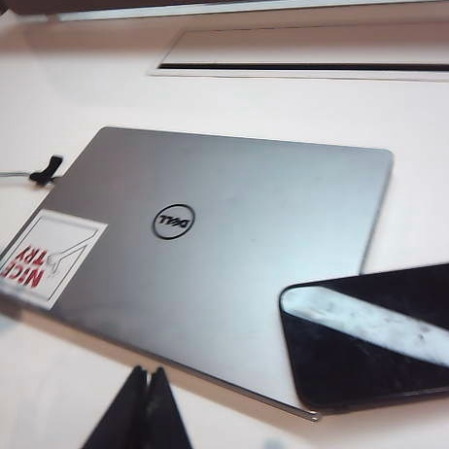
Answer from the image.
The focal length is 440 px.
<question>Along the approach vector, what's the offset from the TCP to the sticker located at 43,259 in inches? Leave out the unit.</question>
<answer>10.4</answer>
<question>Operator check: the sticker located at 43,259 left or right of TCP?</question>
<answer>left</answer>
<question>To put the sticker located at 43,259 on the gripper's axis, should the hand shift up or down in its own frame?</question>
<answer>down</answer>
